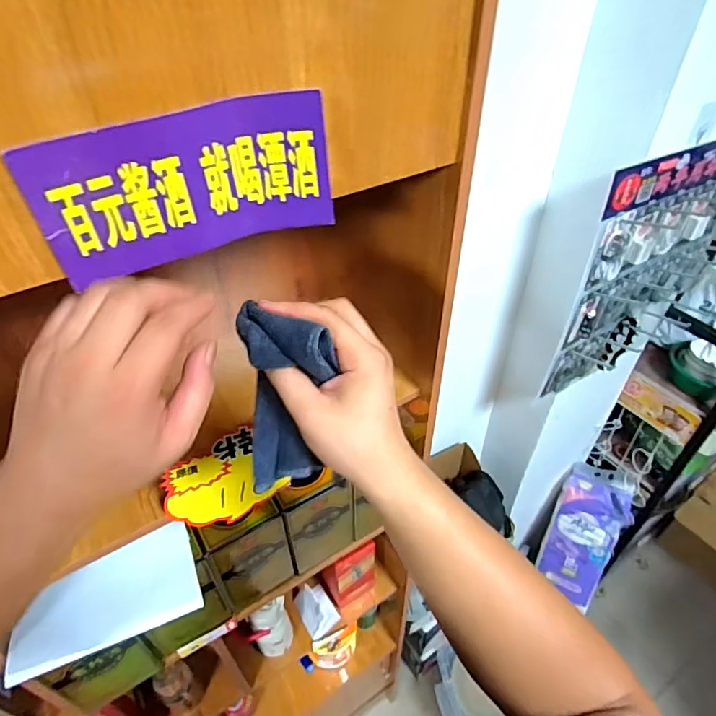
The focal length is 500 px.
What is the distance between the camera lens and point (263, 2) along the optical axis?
0.309 m

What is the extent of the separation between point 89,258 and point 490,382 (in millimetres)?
1194

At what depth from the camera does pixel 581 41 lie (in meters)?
0.873

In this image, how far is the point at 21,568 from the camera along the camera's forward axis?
0.281 m

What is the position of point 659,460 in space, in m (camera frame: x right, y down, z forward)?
(0.960, 0.325, 1.580)

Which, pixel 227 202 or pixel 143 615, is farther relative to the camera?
pixel 143 615

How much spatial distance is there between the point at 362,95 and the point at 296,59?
6.2 centimetres

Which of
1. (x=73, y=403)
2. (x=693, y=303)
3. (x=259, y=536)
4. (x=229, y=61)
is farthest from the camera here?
(x=693, y=303)

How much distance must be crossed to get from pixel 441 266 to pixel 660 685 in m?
2.067

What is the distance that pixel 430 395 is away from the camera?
689 mm

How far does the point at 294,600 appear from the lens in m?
1.122

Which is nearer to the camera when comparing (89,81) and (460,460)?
(89,81)

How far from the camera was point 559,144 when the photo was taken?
3.202ft

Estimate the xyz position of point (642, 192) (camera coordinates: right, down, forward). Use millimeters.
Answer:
(516, -300, 898)

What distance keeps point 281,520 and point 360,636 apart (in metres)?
0.935

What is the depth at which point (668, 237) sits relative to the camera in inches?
40.08

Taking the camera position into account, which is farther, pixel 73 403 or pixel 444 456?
pixel 444 456

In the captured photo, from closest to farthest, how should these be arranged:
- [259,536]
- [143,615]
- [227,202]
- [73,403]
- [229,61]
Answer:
[73,403] → [229,61] → [227,202] → [143,615] → [259,536]

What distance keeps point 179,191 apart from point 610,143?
84.9 cm

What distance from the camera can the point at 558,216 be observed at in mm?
1054

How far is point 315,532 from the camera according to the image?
31.03 inches

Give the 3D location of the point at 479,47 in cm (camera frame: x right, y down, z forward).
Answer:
(10.0, -25.4, 40.6)

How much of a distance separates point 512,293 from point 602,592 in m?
1.620
